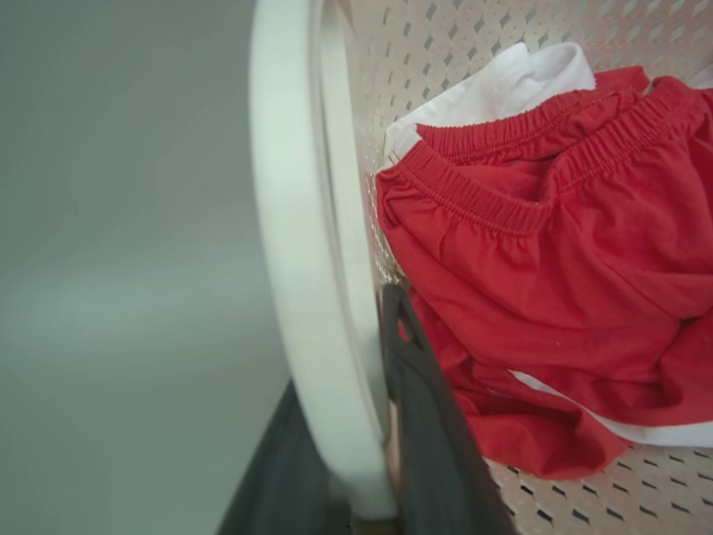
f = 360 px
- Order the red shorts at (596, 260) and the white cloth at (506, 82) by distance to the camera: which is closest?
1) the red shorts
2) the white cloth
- 1
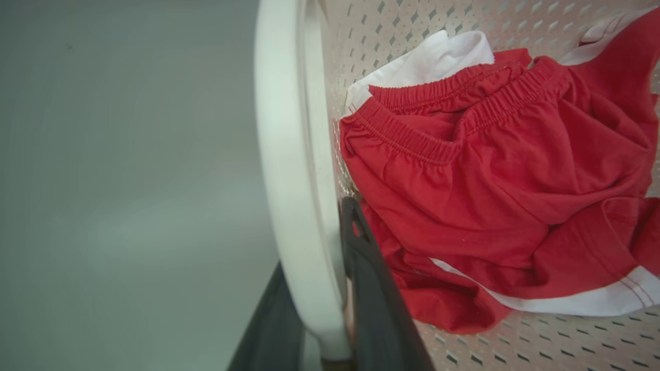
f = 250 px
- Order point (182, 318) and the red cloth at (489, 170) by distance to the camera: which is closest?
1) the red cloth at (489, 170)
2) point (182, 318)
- 1
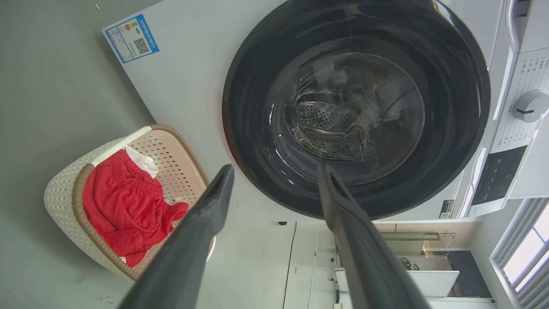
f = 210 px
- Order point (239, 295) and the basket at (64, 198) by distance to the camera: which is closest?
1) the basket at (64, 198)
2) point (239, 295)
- 1
